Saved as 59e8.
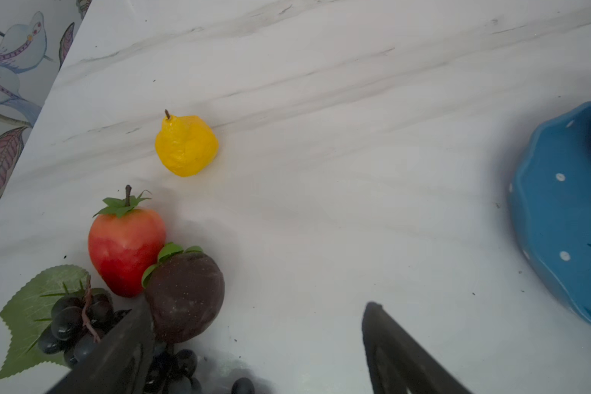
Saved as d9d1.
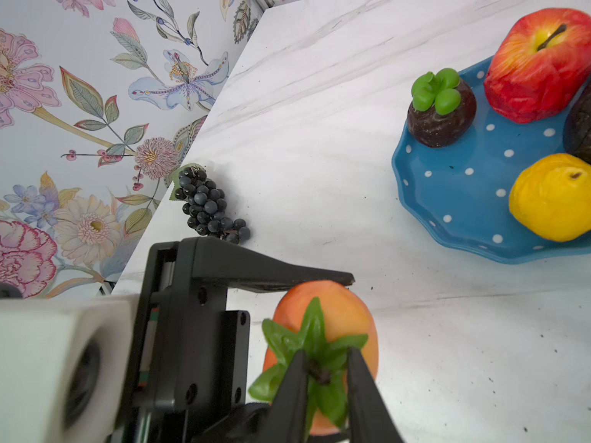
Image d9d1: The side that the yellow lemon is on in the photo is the right.
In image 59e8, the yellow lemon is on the left.
